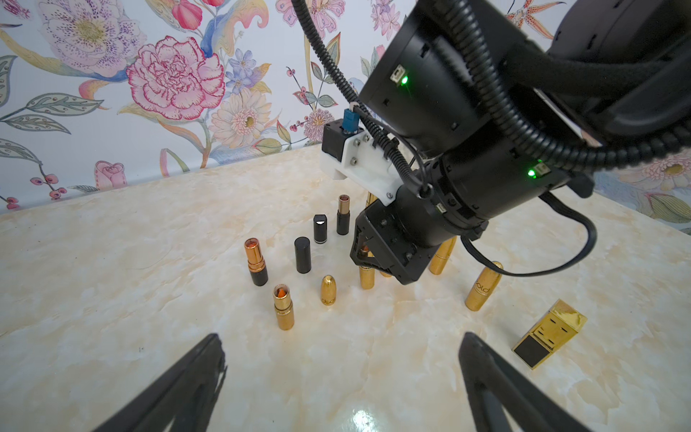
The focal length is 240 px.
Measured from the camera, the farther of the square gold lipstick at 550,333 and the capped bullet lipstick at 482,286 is the capped bullet lipstick.
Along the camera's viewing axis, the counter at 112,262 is 33 cm out.
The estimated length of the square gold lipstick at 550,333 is 8 cm.
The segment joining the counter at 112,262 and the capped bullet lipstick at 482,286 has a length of 48 cm.
